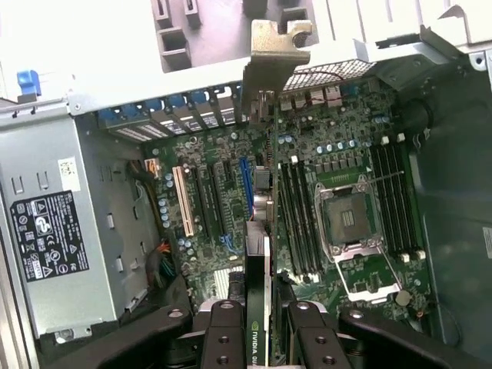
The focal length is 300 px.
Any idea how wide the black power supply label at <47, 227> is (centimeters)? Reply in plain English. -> The physical width of the black power supply label at <47, 227> comes out to 5.0 cm.
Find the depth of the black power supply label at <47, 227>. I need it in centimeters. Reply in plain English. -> The distance from the camera to the black power supply label at <47, 227> is 23.4 cm.
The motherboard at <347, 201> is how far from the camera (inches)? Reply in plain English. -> From the lens, the motherboard at <347, 201> is about 15.0 in away.
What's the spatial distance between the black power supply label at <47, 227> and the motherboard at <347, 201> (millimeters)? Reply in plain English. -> Going straight from the black power supply label at <47, 227> to the motherboard at <347, 201> covers 320 mm.
